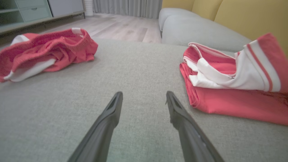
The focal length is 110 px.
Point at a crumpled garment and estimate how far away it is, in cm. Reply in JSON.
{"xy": [44, 51], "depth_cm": 19.7}
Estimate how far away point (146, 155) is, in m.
0.122
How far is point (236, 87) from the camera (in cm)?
16.7
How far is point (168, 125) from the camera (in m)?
0.148
